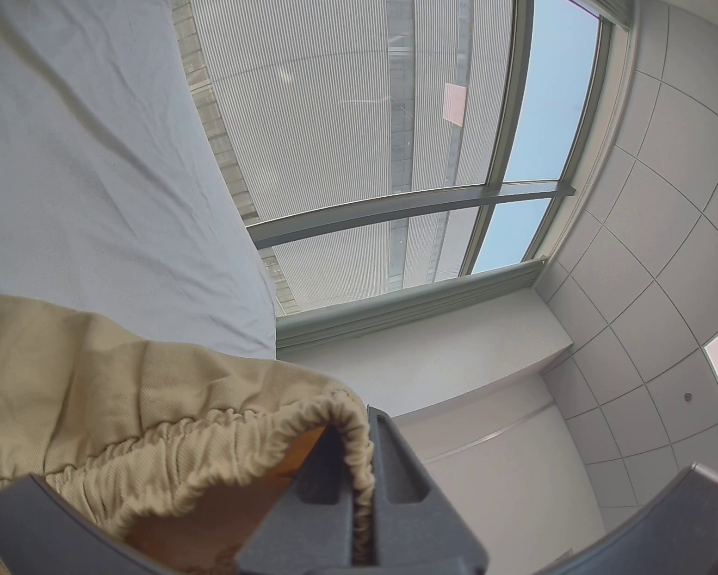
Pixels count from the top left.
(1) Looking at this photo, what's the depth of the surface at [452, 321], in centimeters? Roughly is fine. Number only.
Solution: 222
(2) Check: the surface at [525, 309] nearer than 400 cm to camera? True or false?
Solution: True
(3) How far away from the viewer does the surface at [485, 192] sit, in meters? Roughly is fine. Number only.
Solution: 1.49
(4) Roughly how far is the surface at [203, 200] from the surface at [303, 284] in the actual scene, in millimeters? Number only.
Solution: 1015
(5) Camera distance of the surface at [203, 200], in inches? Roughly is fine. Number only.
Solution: 29
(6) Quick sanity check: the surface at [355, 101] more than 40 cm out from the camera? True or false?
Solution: True
